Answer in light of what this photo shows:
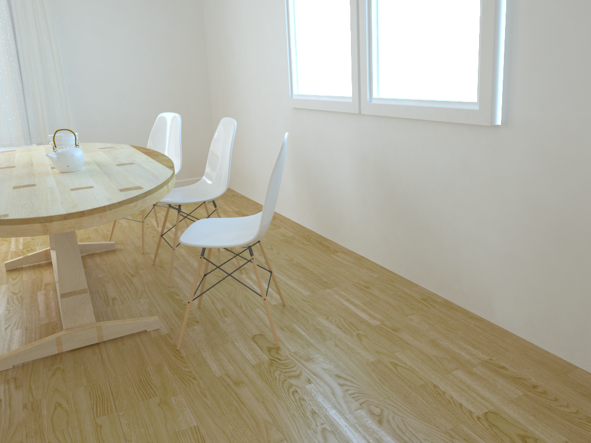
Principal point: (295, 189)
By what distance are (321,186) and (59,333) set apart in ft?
6.23

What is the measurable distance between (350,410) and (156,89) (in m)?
4.09

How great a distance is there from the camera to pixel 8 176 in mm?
2480

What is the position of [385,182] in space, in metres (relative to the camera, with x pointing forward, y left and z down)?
(2.89, -0.51, -0.04)

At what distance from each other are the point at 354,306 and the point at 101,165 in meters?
1.49

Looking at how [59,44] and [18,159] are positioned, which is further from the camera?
[59,44]

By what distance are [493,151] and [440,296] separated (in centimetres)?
84

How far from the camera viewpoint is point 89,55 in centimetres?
478

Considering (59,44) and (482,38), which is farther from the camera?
(59,44)

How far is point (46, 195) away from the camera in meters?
2.04

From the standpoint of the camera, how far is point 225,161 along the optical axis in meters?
3.09

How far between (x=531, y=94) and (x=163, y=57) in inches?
156

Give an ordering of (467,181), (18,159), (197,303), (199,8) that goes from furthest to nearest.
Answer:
(199,8) > (18,159) > (197,303) > (467,181)

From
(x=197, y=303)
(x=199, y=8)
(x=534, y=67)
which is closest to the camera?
(x=534, y=67)

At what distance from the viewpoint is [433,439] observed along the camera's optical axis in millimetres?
1624

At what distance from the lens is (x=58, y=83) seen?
464cm

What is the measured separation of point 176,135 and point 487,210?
2.30 metres

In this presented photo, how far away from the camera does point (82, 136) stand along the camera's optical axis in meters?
4.88

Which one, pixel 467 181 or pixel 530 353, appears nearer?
pixel 530 353

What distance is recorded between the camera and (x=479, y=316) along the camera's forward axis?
7.82ft

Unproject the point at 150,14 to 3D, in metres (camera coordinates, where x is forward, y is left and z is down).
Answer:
(4.96, 1.40, -1.70)

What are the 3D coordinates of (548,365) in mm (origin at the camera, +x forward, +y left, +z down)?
(1983, -982, 684)

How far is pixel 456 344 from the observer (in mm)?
2161
